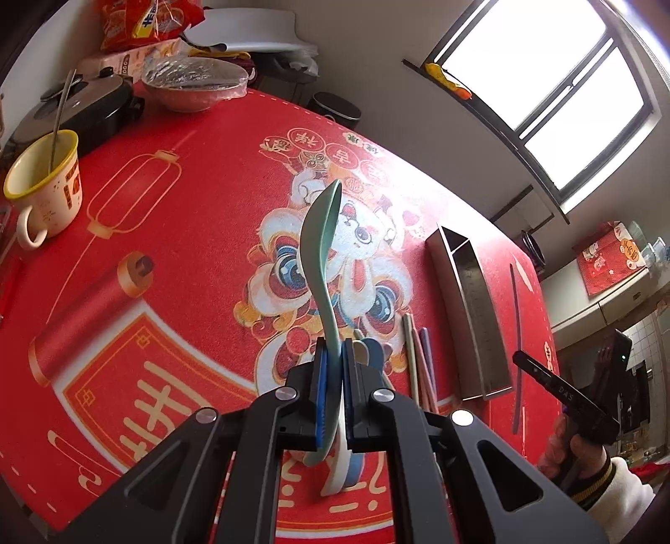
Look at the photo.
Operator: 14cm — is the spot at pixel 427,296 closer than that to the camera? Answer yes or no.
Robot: No.
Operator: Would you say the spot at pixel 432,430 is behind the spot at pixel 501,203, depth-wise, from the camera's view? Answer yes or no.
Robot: No.
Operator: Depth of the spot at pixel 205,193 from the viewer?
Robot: 26.7cm.
